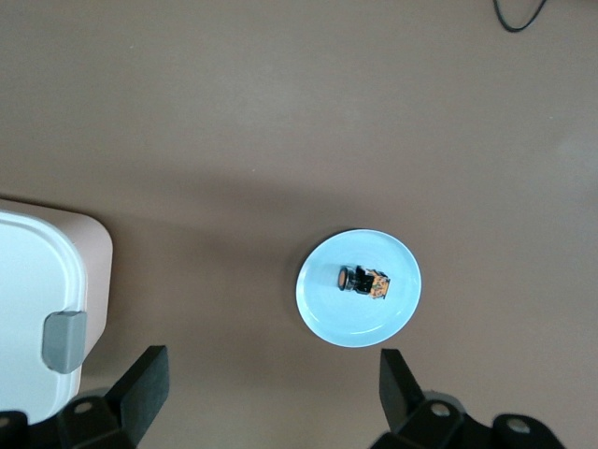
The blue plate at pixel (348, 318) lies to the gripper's right.
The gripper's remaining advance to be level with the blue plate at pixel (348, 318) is 37.6 cm.
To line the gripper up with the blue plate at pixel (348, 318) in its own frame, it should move 8.6 cm right and 12.6 cm down.
